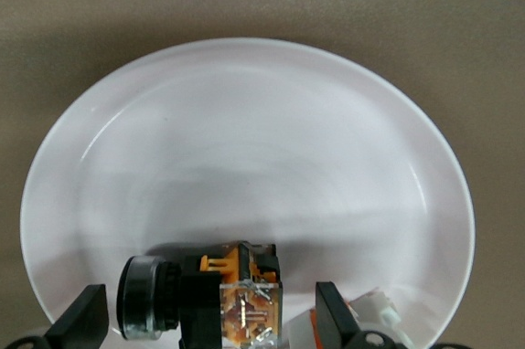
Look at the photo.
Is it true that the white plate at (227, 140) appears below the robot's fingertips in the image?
No.
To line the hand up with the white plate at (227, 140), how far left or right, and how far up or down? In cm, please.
Adjust 1 cm to the right and 7 cm up.
